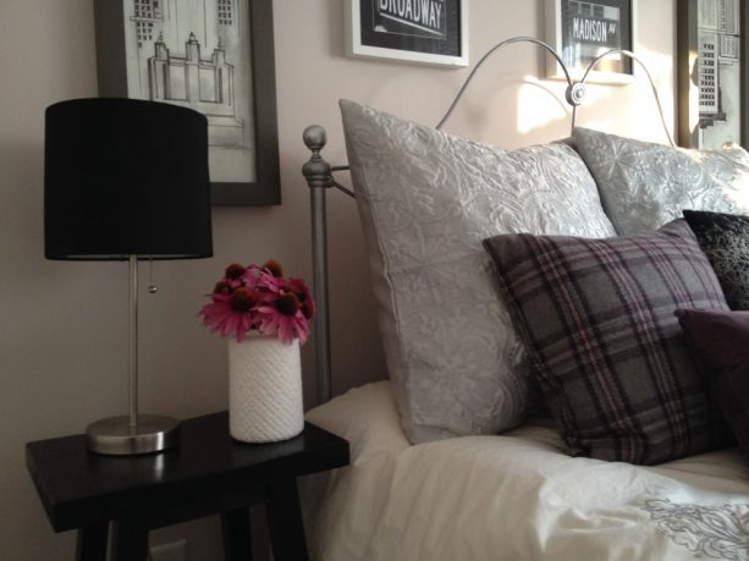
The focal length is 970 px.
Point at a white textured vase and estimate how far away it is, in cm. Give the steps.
Location: (264, 389)
Endpoints: (262, 335), (266, 441)
Size in the image = √((266 − 262)² + (441 − 335)²) = 106 px
Real size ≈ 16.5 cm
Distance from the camera = focal length × real size ÷ size in the image = 970 × 16.5 ÷ 106 = 151.0 cm
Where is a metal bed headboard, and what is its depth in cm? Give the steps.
Location: (328, 180)
Endpoints: (313, 264), (628, 51)
Size in the image = √((628 − 313)² + (264 − 51)²) = 380 px
Real size ≈ 71.6 cm
Distance from the camera = focal length × real size ÷ size in the image = 970 × 71.6 ÷ 380 = 182.8 cm
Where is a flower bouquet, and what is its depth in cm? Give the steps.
Location: (262, 348)
Endpoints: (255, 265), (269, 441)
Size in the image = √((269 − 255)² + (441 − 265)²) = 177 px
Real size ≈ 27.4 cm
Distance from the camera = focal length × real size ÷ size in the image = 970 × 27.4 ÷ 177 = 150.2 cm
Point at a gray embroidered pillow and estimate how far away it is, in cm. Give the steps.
Location: (451, 260)
Endpoints: (451, 136), (458, 434)
Size in the image = √((458 − 451)² + (434 − 136)²) = 298 px
Real size ≈ 48.6 cm
Distance from the camera = focal length × real size ÷ size in the image = 970 × 48.6 ÷ 298 = 158.2 cm
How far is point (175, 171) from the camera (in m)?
1.448
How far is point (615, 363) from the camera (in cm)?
143.6
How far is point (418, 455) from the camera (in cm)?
148.1
